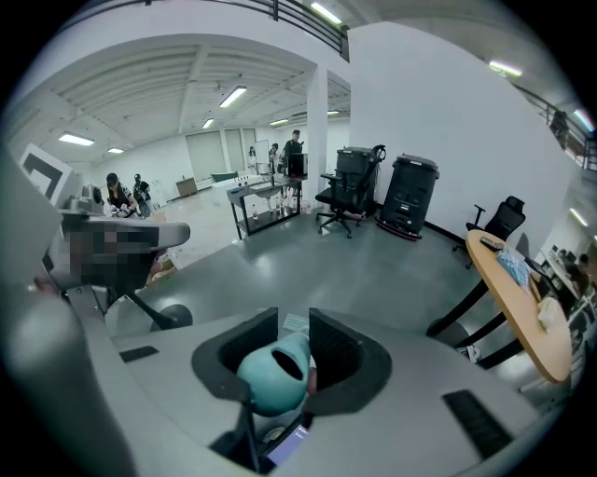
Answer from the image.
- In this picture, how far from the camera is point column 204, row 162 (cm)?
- About 439.4 cm.
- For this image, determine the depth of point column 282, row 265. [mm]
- Point column 282, row 265 sits about 1396 mm away.
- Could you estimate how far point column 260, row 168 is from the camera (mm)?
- Somewhere near 4765 mm.
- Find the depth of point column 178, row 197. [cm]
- 428.1 cm.
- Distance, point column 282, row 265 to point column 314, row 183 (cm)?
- It comes to 156.8 cm.
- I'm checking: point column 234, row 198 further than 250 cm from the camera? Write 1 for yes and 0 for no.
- 0
